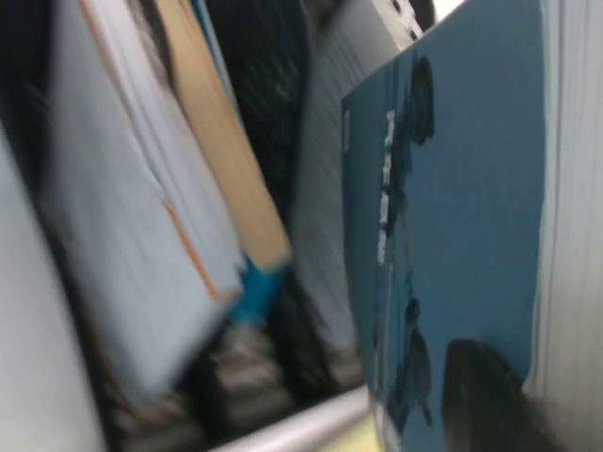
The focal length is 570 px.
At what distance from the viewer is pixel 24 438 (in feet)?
1.530

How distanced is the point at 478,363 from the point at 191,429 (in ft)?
1.363

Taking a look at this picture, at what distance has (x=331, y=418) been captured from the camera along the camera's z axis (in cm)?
49.8

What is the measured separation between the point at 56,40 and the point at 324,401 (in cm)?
35.3

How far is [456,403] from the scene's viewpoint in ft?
0.334

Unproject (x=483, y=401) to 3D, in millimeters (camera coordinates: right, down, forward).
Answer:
(28, 25, 85)

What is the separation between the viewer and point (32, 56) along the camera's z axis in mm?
347

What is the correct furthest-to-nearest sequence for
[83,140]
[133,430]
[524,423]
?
[133,430], [83,140], [524,423]

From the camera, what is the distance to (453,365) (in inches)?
4.19

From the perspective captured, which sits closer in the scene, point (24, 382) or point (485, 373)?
point (485, 373)

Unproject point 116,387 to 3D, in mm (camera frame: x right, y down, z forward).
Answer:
(-147, 125, 464)

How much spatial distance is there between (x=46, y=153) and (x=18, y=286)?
16.4 centimetres

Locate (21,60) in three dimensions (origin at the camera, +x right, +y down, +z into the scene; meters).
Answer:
(-0.167, -0.105, 0.347)

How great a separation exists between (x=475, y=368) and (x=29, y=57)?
13.45 inches

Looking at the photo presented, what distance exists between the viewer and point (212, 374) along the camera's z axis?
0.493 m

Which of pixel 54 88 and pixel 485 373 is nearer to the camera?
pixel 485 373

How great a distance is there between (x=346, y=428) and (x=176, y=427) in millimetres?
145

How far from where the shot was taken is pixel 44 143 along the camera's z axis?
0.408 meters

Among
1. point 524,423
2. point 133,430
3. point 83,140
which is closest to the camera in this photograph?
point 524,423

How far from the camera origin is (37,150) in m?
0.419

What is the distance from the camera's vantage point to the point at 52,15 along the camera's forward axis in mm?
317
